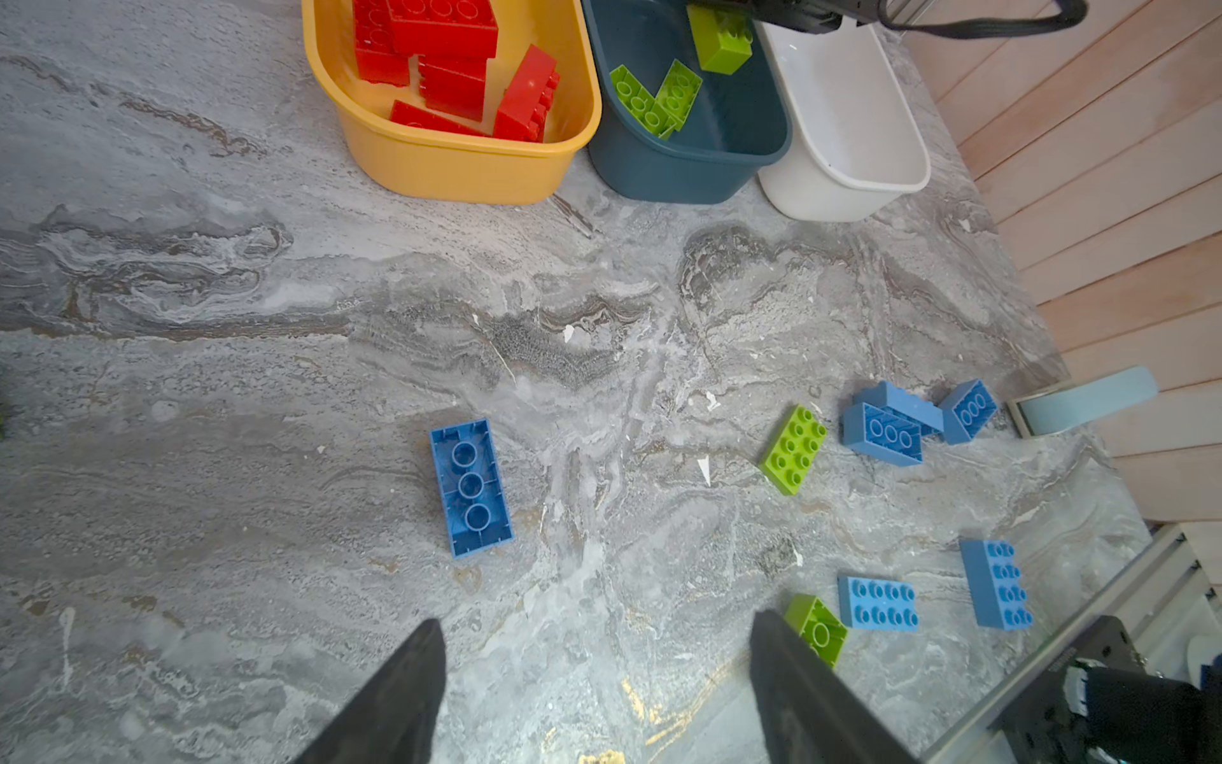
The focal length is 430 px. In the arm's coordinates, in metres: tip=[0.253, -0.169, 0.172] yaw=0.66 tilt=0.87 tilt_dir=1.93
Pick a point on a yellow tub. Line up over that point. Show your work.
Yellow tub: at (426, 163)
Where the gripper would land: (502, 588)
Gap right in the image ≈ -0.065 m
Gap up in the image ≈ 0.213 m
Image right, in the arm's axes = (cos(yaw), sin(yaw)) = (cos(0.66), sin(0.66)) = (0.790, 0.613)
Image up, in the arm's axes = (-sin(yaw), cos(yaw)) = (-0.613, 0.790)
Move = gap right · image right + gap up · image up = -0.065 · (0.790, 0.613) + 0.213 · (-0.613, 0.790) = (-0.182, 0.128) m
Goal = tip + move = (0.253, -0.169) + (-0.182, 0.128) = (0.071, -0.041) m
Length of the move = √((-0.182)² + 0.128²) = 0.223 m
Lined up already (within 0.02 m)? 0.223 ≥ 0.02, so no
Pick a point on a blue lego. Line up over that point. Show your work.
Blue lego: at (464, 454)
Where the gripper would land: (502, 588)
Gap right in the image ≈ -0.027 m
Gap up in the image ≈ 0.064 m
Image right, in the arm's axes = (cos(yaw), sin(yaw)) = (cos(0.66), sin(0.66)) = (0.790, 0.613)
Image up, in the arm's axes = (-sin(yaw), cos(yaw)) = (-0.613, 0.790)
Move = gap right · image right + gap up · image up = -0.027 · (0.790, 0.613) + 0.064 · (-0.613, 0.790) = (-0.061, 0.034) m
Goal = tip + move = (0.253, -0.169) + (-0.061, 0.034) = (0.192, -0.135) m
Length of the move = √((-0.061)² + 0.034²) = 0.070 m
Lined up already (within 0.02 m)? 0.070 ≥ 0.02, so no
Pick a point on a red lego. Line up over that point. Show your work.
Red lego: at (524, 109)
Where the gripper would land: (502, 588)
Gap right in the image ≈ -0.015 m (measured in the arm's xy plane; from this camera angle, the point appears right of the landing spot)
Gap up in the image ≈ 0.255 m
Image right, in the arm's axes = (cos(yaw), sin(yaw)) = (cos(0.66), sin(0.66)) = (0.790, 0.613)
Image up, in the arm's axes = (-sin(yaw), cos(yaw)) = (-0.613, 0.790)
Move = gap right · image right + gap up · image up = -0.015 · (0.790, 0.613) + 0.255 · (-0.613, 0.790) = (-0.168, 0.192) m
Goal = tip + move = (0.253, -0.169) + (-0.168, 0.192) = (0.085, 0.023) m
Length of the move = √((-0.168)² + 0.192²) = 0.255 m
Lined up already (within 0.02 m)? 0.255 ≥ 0.02, so no
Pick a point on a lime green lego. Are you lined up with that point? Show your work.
Lime green lego: at (723, 38)
Where the gripper would land: (502, 588)
Gap right in the image ≈ 0.113 m
Gap up in the image ≈ 0.332 m
Image right, in the arm's axes = (cos(yaw), sin(yaw)) = (cos(0.66), sin(0.66)) = (0.790, 0.613)
Image up, in the arm's axes = (-sin(yaw), cos(yaw)) = (-0.613, 0.790)
Move = gap right · image right + gap up · image up = 0.113 · (0.790, 0.613) + 0.332 · (-0.613, 0.790) = (-0.114, 0.332) m
Goal = tip + move = (0.253, -0.169) + (-0.114, 0.332) = (0.139, 0.163) m
Length of the move = √((-0.114)² + 0.332²) = 0.351 m
Lined up (within 0.02 m)? 0.351 ≥ 0.02, so no
